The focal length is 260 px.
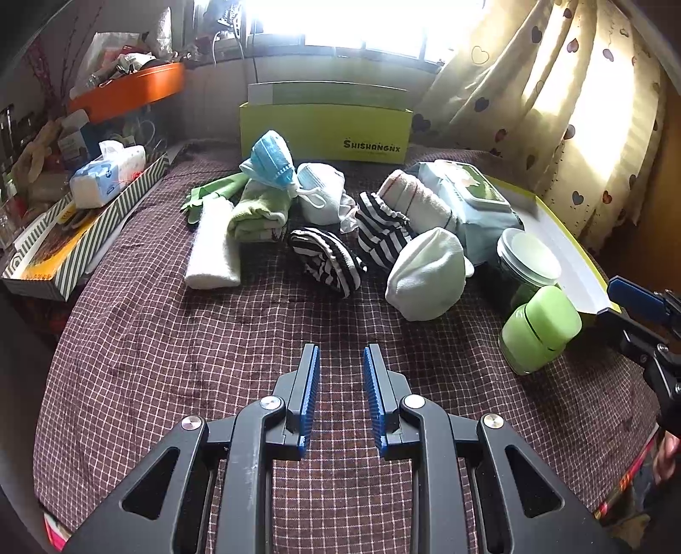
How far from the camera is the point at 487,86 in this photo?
15.36 inches

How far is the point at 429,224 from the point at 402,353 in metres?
0.114

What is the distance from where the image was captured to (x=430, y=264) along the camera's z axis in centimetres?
16.9

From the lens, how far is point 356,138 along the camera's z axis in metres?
0.365

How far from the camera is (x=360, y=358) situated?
0.175 m

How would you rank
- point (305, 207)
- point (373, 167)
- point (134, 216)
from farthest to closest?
point (373, 167) → point (134, 216) → point (305, 207)

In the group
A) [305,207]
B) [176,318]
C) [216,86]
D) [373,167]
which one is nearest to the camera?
[176,318]

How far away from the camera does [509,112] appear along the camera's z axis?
44.0 centimetres

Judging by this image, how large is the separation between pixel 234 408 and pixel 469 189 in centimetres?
28.2

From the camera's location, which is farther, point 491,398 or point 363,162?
point 363,162

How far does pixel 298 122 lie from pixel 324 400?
1.215ft

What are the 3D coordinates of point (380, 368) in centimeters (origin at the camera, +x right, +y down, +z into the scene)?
(1.7, 3.3, 10.0)

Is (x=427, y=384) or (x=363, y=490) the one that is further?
(x=427, y=384)

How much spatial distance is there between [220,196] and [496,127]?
65.2 centimetres

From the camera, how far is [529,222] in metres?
0.348

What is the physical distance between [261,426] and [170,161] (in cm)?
50.9

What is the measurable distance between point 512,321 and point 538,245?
0.088m

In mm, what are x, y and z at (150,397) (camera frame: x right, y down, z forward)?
(-128, 76, 133)

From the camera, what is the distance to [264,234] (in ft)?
0.725

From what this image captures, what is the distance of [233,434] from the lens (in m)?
0.062

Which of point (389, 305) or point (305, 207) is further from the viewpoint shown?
point (305, 207)

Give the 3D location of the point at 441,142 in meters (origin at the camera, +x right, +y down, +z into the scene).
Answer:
(0.255, -0.357, 0.546)

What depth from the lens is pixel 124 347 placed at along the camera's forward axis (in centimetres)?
15.0
